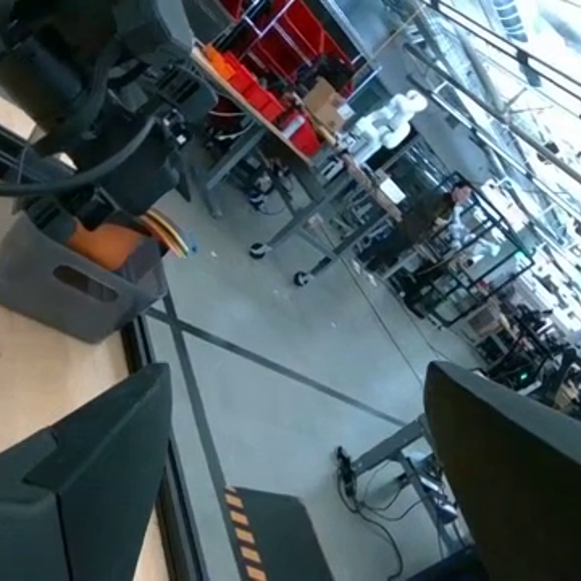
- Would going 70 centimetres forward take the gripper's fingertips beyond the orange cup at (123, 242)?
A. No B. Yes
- B
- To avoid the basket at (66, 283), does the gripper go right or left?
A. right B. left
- A
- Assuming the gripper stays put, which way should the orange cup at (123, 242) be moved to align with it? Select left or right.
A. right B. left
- A
